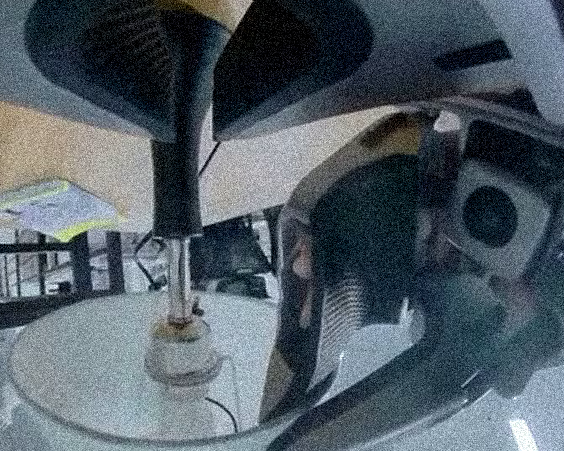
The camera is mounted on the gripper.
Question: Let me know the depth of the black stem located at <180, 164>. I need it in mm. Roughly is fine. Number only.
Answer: 147

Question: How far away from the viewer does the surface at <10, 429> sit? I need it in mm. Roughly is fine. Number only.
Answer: 1743

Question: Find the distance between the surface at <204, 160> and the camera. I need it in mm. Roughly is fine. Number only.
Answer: 365

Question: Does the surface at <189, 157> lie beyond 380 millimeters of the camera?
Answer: no

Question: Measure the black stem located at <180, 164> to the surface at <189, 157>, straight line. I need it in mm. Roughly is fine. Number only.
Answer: 8

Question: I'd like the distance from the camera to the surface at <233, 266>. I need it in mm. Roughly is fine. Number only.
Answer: 1388

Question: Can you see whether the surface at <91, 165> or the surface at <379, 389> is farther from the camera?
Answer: surface at <91, 165>

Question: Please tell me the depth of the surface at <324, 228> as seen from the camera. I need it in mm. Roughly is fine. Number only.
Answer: 89

